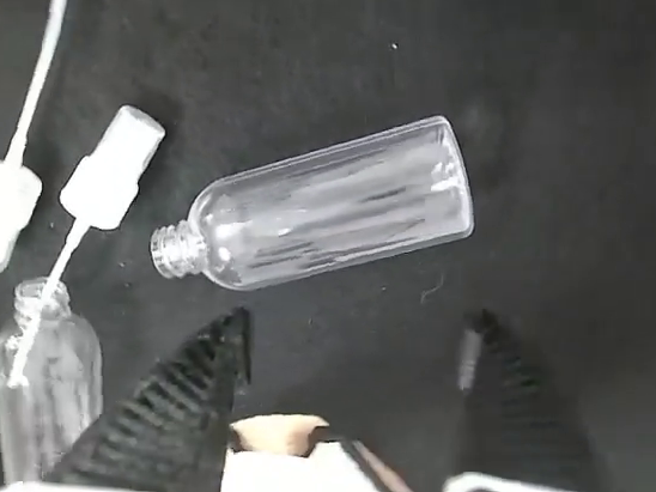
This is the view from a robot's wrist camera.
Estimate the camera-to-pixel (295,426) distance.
10.0 inches
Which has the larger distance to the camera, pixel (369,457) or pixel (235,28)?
Pixel (369,457)
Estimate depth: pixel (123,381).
9.7 inches
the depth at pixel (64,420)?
8.8 inches
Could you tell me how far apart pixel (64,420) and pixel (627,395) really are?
9.6 inches
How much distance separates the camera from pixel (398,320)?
9.1 inches
